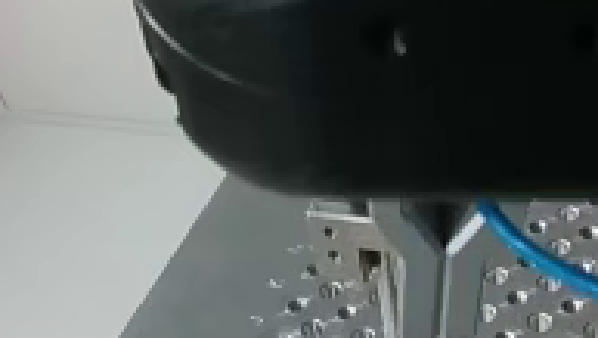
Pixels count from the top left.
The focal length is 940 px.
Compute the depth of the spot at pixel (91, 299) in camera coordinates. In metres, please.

1.438 metres

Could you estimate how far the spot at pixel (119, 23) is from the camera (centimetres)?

157.7 centimetres

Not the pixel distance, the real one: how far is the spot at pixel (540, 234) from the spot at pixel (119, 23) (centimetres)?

129.7 centimetres

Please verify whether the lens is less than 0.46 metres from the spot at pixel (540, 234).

Yes

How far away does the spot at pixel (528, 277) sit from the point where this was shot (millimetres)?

347 millimetres

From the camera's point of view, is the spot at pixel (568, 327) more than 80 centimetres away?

No

